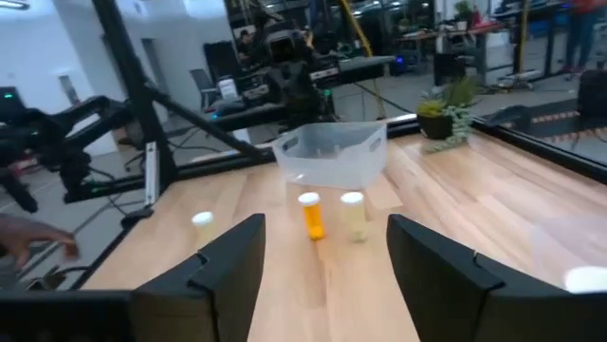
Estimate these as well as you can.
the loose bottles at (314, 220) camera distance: 0.402m.
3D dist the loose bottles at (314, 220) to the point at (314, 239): 0.030m.
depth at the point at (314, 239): 0.415m.
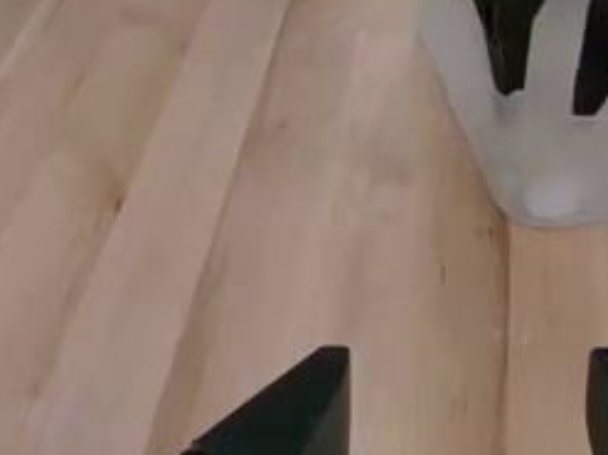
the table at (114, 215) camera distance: 0.384m.
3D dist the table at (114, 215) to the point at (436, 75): 0.194m.
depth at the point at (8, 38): 0.462m.
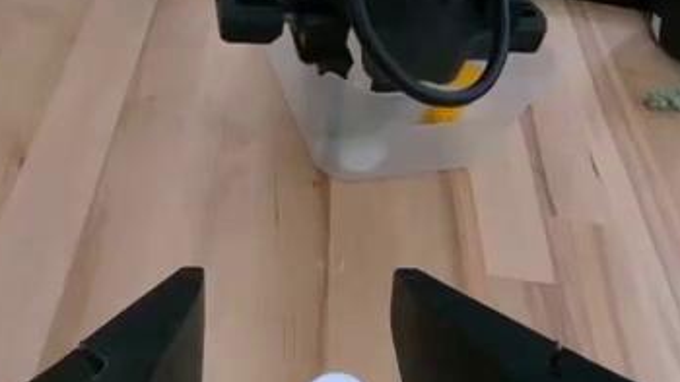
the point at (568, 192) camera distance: 0.436m.
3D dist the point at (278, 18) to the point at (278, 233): 0.120m.
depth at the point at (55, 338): 0.292m.
